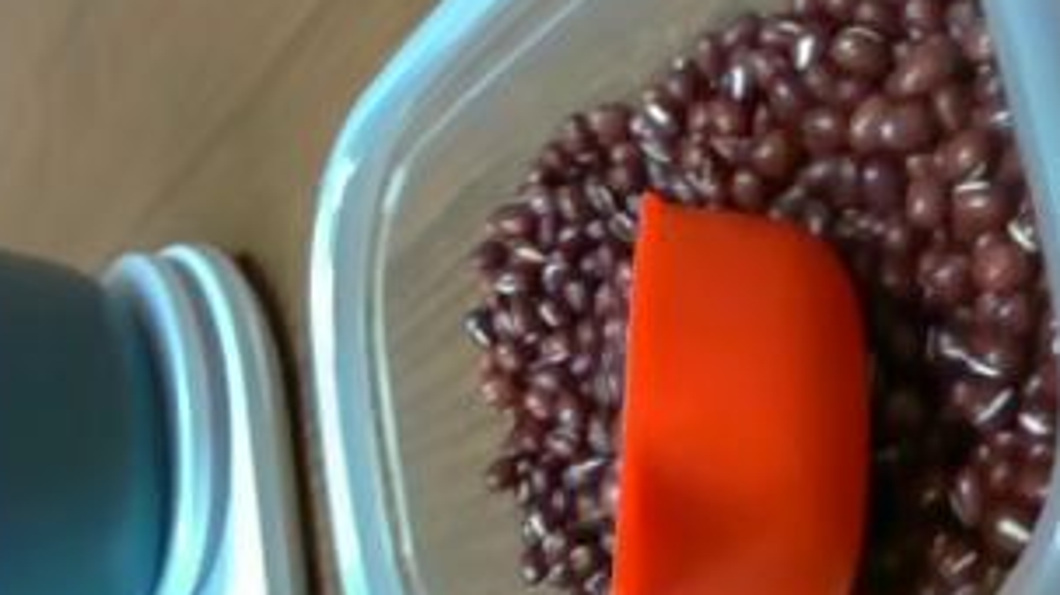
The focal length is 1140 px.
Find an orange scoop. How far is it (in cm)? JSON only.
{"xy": [746, 348], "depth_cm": 13.9}
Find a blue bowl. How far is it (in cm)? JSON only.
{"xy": [26, 390], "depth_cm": 35.0}
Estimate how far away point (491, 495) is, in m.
0.218
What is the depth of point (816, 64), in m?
0.161
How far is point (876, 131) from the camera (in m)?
0.151
